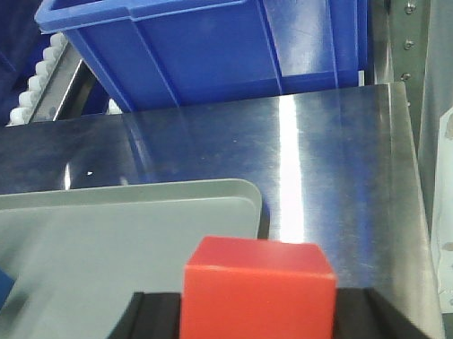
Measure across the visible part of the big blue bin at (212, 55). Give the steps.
True span: about 32.5 cm
Endpoints: (82, 55), (365, 55)
Span in the image = 365 - 82 = 283 px
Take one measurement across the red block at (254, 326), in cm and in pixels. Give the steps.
True span: about 3.3 cm
Endpoints: (180, 321), (331, 333)
Span in the image = sqrt((331 - 180)^2 + (333 - 321)^2) = 151 px
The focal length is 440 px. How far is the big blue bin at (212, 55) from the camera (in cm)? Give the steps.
Depth = focal length * true span / span in the image = 440 * 32.5 / 283 = 50.5 cm
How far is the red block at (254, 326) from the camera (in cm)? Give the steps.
Depth = focal length * true span / span in the image = 440 * 3.3 / 151 = 9.6 cm
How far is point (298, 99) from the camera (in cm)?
49.9
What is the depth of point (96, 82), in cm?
70.4
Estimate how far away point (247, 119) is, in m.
0.500
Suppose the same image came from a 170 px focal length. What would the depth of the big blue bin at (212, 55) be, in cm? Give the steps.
Depth = focal length * true span / span in the image = 170 * 32.5 / 283 = 19.5 cm
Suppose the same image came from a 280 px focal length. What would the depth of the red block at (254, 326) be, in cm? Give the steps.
Depth = focal length * true span / span in the image = 280 * 3.3 / 151 = 6.1 cm
